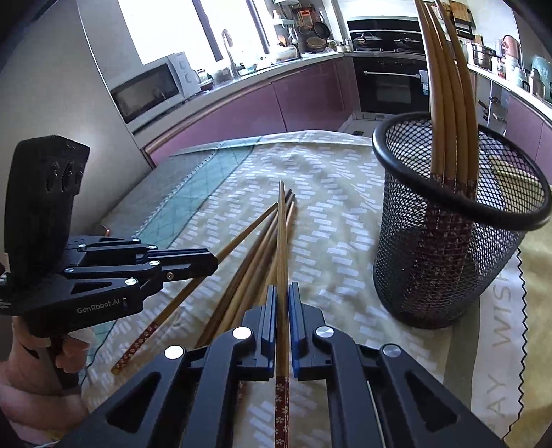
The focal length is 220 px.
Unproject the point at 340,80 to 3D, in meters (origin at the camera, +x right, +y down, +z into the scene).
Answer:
(0.609, -1.408, 1.708)

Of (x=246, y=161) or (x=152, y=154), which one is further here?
(x=152, y=154)

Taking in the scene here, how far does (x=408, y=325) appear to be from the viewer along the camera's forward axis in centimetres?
10.3

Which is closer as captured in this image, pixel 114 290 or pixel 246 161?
pixel 114 290

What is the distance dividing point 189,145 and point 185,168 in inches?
13.99

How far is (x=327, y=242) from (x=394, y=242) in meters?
0.075

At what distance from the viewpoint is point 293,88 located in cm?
110.4

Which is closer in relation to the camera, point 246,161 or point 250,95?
point 246,161

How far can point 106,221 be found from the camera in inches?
13.67

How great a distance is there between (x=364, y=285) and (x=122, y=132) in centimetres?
56.9

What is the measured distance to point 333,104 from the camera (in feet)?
5.376

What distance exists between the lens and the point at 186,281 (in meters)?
0.180

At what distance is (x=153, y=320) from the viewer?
0.470 feet

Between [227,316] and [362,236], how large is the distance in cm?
11.8

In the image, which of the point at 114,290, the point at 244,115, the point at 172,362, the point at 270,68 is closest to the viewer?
the point at 172,362

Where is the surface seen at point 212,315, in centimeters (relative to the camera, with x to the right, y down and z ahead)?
(-4.8, 6.7, 14.6)

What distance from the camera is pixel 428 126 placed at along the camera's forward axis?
0.089 m

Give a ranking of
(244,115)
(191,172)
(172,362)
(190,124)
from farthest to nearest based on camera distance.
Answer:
(244,115)
(190,124)
(191,172)
(172,362)

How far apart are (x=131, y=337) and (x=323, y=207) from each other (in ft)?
0.724

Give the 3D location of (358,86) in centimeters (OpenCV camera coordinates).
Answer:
(83.5, -143.7, 181.0)

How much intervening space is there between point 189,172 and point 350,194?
0.275 metres

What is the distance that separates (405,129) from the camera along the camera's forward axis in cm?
9.1

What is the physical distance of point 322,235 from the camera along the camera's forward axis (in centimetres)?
17.4
